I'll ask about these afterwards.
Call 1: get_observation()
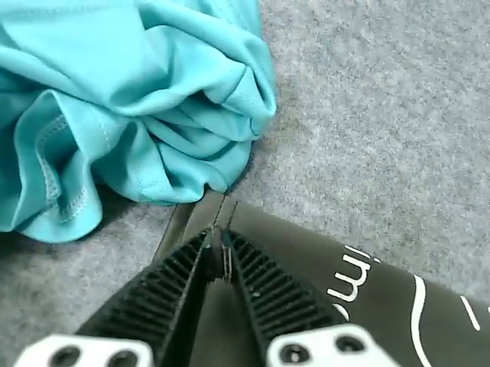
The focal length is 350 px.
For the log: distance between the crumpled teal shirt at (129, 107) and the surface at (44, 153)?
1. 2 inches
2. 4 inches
1
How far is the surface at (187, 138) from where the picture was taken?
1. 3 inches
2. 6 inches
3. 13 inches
2
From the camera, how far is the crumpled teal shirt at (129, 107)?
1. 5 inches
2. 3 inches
1
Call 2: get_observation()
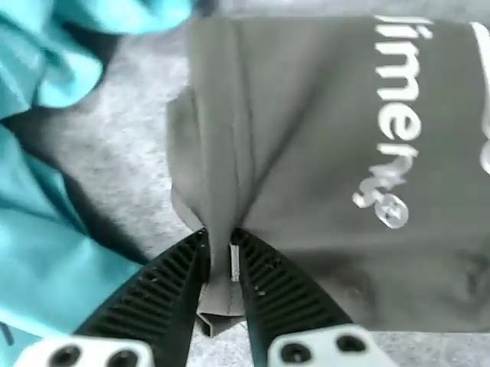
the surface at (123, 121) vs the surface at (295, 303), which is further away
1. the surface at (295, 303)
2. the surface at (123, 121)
2
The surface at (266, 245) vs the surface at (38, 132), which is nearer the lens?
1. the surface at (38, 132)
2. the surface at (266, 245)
2
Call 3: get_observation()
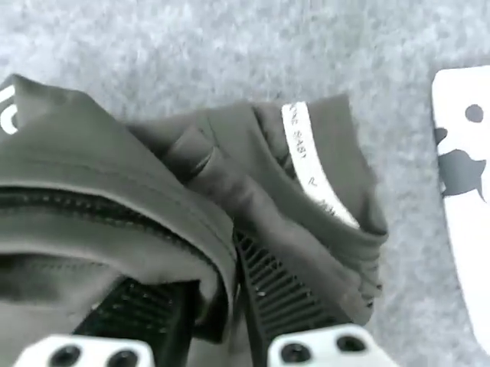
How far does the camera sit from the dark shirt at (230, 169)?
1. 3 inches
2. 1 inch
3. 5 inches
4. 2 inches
3
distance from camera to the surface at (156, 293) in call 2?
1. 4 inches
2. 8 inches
1
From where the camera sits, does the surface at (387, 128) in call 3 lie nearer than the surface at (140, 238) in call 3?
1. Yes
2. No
2
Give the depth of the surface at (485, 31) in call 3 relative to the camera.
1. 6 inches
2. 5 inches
1
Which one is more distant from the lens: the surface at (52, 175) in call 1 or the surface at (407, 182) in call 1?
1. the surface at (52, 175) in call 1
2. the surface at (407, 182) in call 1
2
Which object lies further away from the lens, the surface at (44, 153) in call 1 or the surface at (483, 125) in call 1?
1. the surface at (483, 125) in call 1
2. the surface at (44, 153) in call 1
1
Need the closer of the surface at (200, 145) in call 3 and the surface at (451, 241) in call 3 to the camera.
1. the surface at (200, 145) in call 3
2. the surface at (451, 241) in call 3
1
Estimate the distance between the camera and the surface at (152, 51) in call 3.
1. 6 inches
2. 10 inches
1
